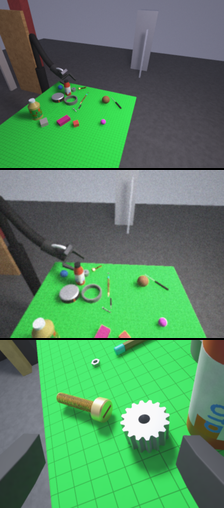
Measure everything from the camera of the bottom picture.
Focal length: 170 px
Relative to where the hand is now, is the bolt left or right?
left
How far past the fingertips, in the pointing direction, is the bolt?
6.5 cm
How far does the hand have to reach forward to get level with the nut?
15.1 cm
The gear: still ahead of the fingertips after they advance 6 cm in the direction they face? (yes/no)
no
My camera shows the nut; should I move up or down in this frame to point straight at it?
up
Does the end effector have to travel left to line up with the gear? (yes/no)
no
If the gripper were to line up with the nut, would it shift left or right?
left
